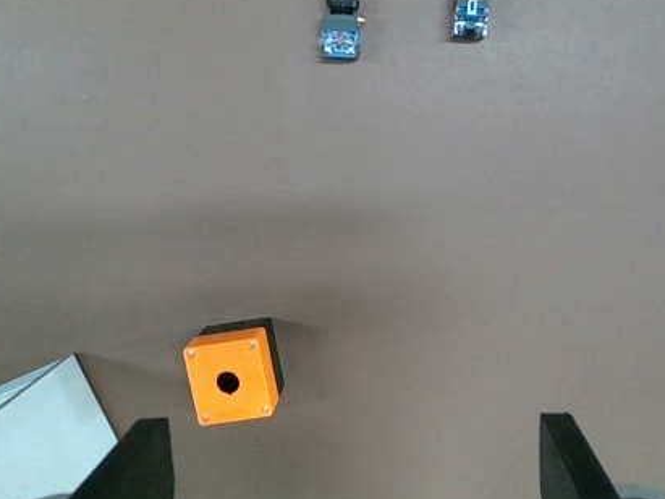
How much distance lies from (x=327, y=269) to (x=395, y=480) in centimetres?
24.0

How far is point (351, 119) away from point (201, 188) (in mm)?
165

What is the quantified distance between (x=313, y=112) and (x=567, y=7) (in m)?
0.26

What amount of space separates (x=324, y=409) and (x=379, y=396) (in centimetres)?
5.9

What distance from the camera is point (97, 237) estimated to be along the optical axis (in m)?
0.66

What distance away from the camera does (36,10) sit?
2.020 feet

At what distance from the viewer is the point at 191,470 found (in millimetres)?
704

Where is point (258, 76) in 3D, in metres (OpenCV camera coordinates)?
(-0.071, -0.167, 0.604)

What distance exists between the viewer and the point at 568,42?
56.2 cm

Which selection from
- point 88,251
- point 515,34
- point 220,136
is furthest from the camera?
point 88,251

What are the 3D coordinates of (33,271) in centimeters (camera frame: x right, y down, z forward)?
(-30.4, 2.1, 67.4)

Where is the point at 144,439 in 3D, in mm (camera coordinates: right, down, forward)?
(-41, 42, 147)

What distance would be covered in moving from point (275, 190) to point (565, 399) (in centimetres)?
36.6

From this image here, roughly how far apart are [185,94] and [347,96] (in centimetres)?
15.8

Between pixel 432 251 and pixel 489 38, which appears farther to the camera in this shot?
pixel 432 251

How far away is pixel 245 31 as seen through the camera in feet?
1.96

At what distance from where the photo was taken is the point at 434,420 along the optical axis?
661 millimetres

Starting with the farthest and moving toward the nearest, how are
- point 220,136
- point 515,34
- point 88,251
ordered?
1. point 88,251
2. point 220,136
3. point 515,34

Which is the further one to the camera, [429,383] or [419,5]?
[429,383]

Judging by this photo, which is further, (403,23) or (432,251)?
(432,251)

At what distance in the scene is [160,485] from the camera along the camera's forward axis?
15.4cm

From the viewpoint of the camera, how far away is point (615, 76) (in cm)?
56.4

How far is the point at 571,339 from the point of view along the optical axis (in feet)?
2.05
